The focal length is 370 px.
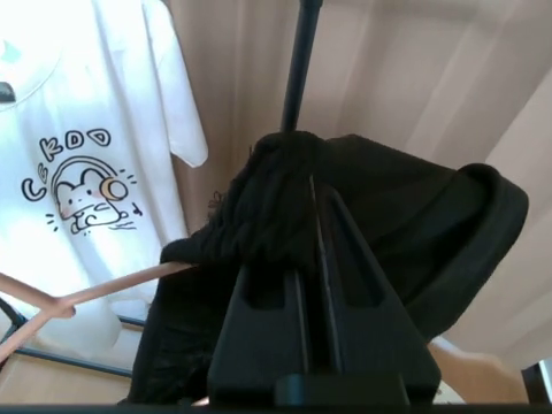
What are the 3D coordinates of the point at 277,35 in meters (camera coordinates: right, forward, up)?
(0.002, 0.602, 0.277)

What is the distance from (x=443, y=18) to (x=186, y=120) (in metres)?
0.437

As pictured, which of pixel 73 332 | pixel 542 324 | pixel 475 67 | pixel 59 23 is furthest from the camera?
pixel 542 324

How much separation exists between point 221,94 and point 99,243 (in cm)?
39.3

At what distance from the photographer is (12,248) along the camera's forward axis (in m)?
0.573

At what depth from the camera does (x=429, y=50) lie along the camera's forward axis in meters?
0.562

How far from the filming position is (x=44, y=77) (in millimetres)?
478

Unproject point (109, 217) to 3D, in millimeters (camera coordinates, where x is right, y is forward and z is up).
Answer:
(-324, 725, -21)

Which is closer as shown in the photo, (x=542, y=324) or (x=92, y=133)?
(x=92, y=133)

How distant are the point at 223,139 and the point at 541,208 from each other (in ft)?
2.171

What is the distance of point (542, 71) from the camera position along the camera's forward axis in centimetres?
54.4

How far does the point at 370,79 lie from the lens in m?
0.631

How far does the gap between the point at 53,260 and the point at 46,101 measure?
28.1cm

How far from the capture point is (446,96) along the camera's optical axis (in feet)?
1.998

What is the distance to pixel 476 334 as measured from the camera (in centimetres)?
124.0

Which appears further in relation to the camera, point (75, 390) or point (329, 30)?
point (75, 390)

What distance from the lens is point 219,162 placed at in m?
0.875

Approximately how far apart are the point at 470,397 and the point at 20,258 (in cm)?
141.8

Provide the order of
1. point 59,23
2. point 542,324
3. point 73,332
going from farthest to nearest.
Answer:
point 542,324 → point 73,332 → point 59,23

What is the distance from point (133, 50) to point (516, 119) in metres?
0.606

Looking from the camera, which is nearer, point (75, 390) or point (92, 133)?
point (92, 133)

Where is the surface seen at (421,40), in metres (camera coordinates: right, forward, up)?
(0.215, 0.557, 0.247)

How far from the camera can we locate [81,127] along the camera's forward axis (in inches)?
22.06
